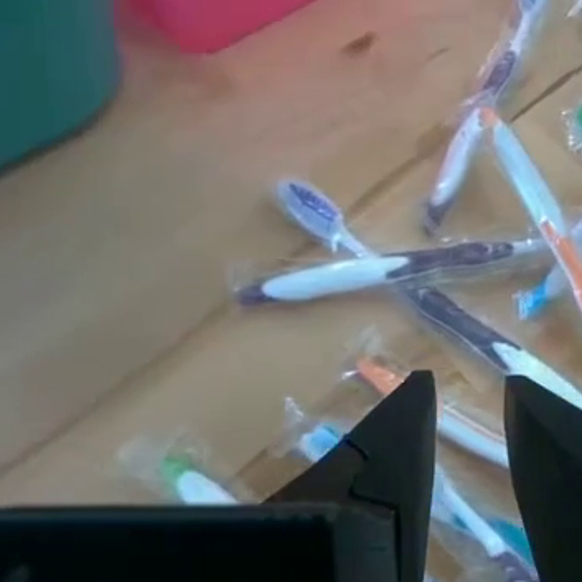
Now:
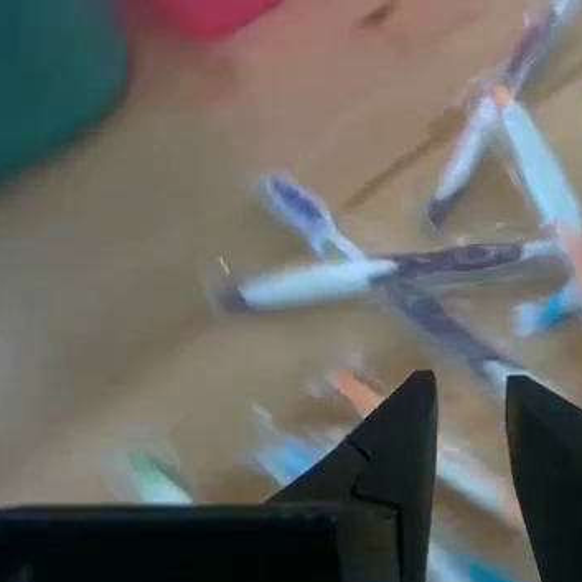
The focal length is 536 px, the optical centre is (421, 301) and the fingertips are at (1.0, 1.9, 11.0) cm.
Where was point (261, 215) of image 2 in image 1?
[274, 216]
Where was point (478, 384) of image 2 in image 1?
[484, 364]
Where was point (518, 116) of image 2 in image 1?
[505, 132]
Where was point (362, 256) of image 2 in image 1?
[373, 253]
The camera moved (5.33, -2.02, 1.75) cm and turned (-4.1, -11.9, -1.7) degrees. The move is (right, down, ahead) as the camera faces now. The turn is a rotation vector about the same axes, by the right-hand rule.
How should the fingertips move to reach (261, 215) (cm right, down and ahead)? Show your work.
In image 1: (274, 216)
Lens distortion: small
Without the rotation = (274, 216) rotated by (4.1, 11.9, 1.7) degrees = (391, 177)
Parallax in x = 391 − 261 = 130 px
Pixels from centre = 391 − 421 = -30 px
Depth = (focal length × move right − pixels from centre × move ahead) ÷ parallax = (536 × 5.33 − (-30) × 1.75) ÷ 130 = (2856.88 − (-52.5)) ÷ 130 = 2909.38 ÷ 130 = 22.4 cm
Right of the camera = (x − centre x) × depth ÷ focal length = (261 − 421) × 22.4 ÷ 536 = -6.7 cm
Down from the camera = (y − centre y) × depth ÷ focal length = (215 − 301) × 22.4 ÷ 536 = -3.6 cm
Offset = (right, down, depth) − fingertips = (-6.7, -3.6, 22.4) − (1.0, 1.9, 11.0) = (-7.7, -5.5, 11.4) cm
Between the fingers? no
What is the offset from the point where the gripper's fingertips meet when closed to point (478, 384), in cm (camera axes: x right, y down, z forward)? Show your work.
In image 1: (484, 364)
Lens distortion: small
Without the rotation = (484, 364) rotated by (4.1, 11.9, 1.7) degrees = (599, 331)
Parallax in x = 599 − 478 = 121 px
Pixels from centre = 599 − 421 = 178 px
Depth = (focal length × move right − pixels from centre × move ahead) ÷ parallax = (536 × 5.33 − 178 × 1.75) ÷ 121 = (2856.88 − 311.5) ÷ 121 = 2545.38 ÷ 121 = 21.0 cm
Right of the camera = (x − centre x) × depth ÷ focal length = (478 − 421) × 21.0 ÷ 536 = 2.2 cm
Down from the camera = (y − centre y) × depth ÷ focal length = (384 − 301) × 21.0 ÷ 536 = 3.3 cm
Offset = (right, down, depth) − fingertips = (2.2, 3.3, 21.0) − (1.0, 1.9, 11.0) = (1.2, 1.4, 10.0) cm
Between the fingers? no
